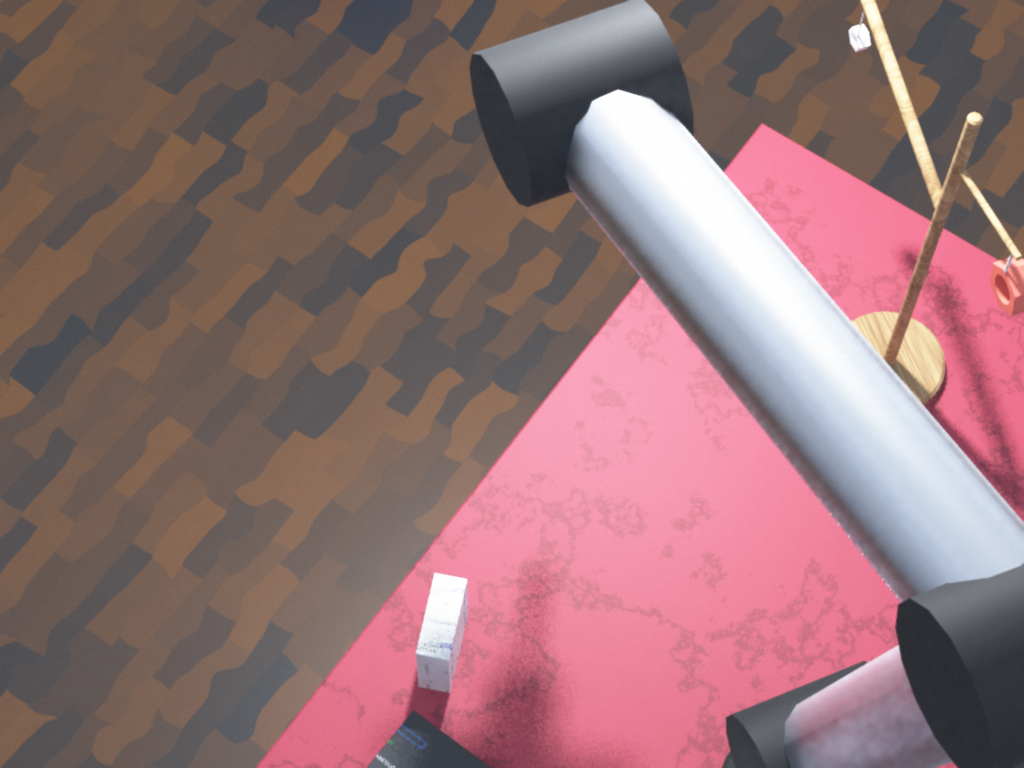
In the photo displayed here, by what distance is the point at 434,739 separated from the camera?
1.83 m

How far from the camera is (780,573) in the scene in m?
1.93

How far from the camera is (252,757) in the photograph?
2.53 m

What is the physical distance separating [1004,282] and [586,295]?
3.724 ft

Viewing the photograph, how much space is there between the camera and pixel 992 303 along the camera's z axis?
2058mm

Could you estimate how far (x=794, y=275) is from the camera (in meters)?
1.30

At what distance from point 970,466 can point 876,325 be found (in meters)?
0.81

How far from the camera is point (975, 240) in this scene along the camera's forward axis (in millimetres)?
2853

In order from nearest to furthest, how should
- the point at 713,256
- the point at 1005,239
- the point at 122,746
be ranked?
the point at 713,256
the point at 1005,239
the point at 122,746

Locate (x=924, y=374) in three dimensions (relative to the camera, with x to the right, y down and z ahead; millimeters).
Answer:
(381, -9, 2007)

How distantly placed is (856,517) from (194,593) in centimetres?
151.4

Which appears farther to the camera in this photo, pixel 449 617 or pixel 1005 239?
pixel 449 617

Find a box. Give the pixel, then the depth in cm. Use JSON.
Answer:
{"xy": [442, 633], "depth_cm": 181.4}

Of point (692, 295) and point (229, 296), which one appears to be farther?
point (229, 296)

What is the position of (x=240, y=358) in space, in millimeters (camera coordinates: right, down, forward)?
(-346, -32, 2765)

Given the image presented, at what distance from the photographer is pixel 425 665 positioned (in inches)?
71.93

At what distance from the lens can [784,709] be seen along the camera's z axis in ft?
5.46

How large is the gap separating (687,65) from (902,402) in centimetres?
178.3
